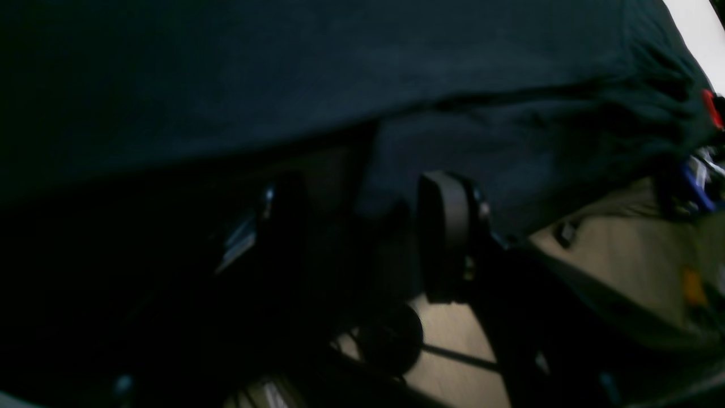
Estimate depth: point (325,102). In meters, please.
Approximately 0.133 meters.
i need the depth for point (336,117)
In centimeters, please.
Approximately 13.3 centimeters.
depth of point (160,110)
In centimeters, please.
Approximately 10.4 centimeters.
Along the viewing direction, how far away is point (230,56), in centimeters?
Approximately 11.9 centimeters.
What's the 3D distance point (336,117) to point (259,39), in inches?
Approximately 1.7 inches.
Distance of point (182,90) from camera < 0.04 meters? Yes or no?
No.
